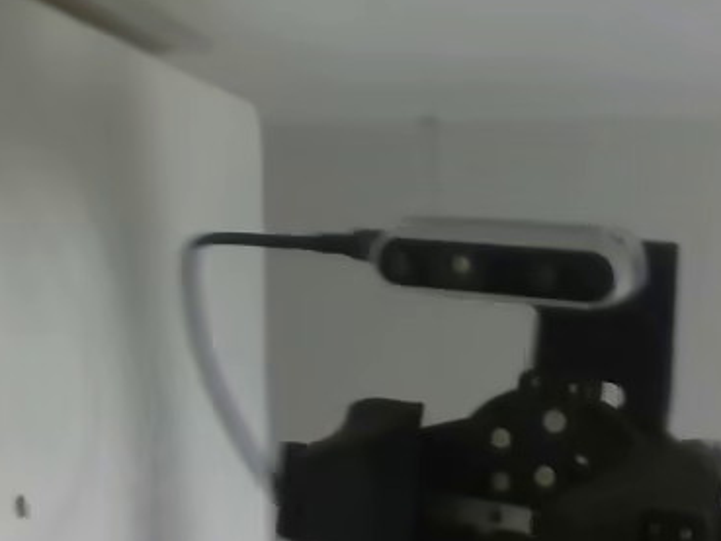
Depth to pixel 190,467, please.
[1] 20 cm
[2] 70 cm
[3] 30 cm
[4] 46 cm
2
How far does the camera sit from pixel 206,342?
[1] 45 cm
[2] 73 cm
2
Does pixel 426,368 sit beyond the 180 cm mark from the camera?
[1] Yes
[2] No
2
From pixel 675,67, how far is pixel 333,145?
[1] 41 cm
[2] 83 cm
1
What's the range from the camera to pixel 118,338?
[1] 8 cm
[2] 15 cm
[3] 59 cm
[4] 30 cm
3
